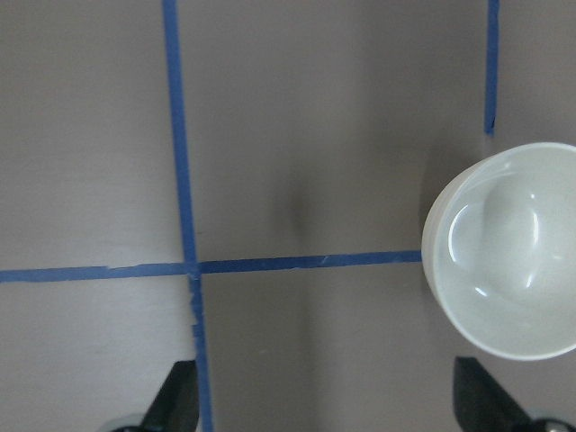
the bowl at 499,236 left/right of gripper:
right
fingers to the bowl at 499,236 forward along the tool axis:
19.1 cm
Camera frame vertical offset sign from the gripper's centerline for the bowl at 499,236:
up
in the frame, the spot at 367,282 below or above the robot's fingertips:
above
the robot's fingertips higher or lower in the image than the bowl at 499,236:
lower
